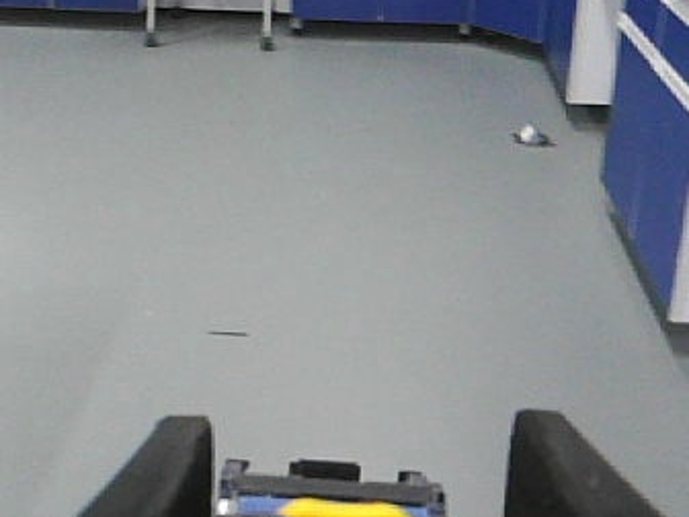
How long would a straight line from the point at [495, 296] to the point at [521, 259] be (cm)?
about 21.4 cm
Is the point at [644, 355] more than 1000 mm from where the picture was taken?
yes
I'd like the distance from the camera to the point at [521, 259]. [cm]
about 253.0 cm
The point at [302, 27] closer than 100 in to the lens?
no
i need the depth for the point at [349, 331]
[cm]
about 220.8 cm
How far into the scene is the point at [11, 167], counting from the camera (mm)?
about 3047 mm
